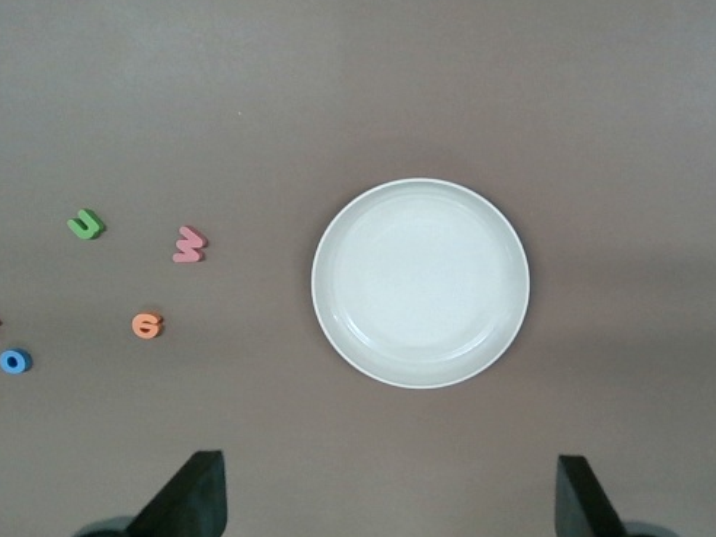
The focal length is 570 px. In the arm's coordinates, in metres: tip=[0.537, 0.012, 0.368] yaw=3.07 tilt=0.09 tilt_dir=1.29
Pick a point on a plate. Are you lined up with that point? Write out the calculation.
Plate: at (421, 271)
Spot straight below the gripper: (424, 246)
Gap right in the image ≈ -0.004 m
Gap up in the image ≈ -0.024 m
Image right, in the arm's axes = (cos(yaw), sin(yaw)) = (cos(3.07), sin(3.07)) = (-0.997, 0.072)
Image up, in the arm's axes = (-sin(yaw), cos(yaw)) = (-0.072, -0.997)
Move = gap right · image right + gap up · image up = -0.004 · (-0.997, 0.072) + (-0.024) · (-0.072, -0.997) = (0.006, 0.024) m
Goal = tip + move = (0.537, 0.012) + (0.006, 0.024) = (0.543, 0.036) m
Length of the move = √(0.006² + 0.024²) = 0.025 m
Lined up (within 0.02 m)? 0.025 ≥ 0.02, so no
